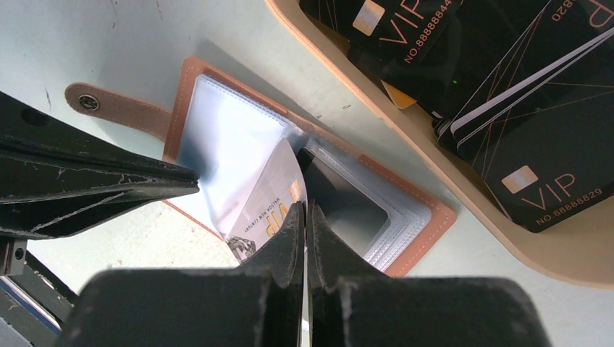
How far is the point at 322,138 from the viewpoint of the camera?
16.0cm

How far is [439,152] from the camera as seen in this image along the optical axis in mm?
131

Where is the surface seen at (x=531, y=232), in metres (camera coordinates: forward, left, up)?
(0.133, -0.096, -0.025)

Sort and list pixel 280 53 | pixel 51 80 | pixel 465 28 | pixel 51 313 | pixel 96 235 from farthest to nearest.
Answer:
pixel 51 313 → pixel 96 235 → pixel 51 80 → pixel 280 53 → pixel 465 28

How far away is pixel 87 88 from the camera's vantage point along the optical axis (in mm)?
169

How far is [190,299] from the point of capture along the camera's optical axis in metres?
0.031

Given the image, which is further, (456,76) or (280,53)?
(280,53)

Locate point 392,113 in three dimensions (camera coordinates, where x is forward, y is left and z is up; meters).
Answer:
(0.115, -0.030, 0.022)

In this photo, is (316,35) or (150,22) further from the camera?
(150,22)

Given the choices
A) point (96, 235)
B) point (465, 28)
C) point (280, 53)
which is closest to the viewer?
point (465, 28)

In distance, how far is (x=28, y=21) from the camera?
18.7 cm

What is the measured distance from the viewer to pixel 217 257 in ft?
0.722

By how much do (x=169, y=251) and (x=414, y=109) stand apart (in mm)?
199

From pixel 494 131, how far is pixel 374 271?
83 mm

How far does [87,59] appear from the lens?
186 millimetres

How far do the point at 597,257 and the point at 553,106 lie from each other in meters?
0.061

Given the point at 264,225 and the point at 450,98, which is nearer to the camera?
the point at 450,98

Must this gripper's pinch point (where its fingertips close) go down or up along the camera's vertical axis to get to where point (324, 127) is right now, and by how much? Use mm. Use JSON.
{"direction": "up", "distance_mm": 41}

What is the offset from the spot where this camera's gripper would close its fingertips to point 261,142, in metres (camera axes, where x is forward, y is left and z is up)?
(0.016, 0.024, 0.034)

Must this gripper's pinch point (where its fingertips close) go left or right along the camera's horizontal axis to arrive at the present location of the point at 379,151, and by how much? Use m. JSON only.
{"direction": "right", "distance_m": 0.037}

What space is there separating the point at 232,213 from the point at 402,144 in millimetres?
110

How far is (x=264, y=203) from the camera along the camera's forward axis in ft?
0.577

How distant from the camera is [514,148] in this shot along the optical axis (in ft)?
0.400

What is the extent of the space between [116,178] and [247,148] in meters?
0.064

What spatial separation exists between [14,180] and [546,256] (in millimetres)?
206

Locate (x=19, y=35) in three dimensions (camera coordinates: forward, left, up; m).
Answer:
(0.193, 0.181, 0.086)

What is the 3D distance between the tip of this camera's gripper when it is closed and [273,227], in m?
0.032
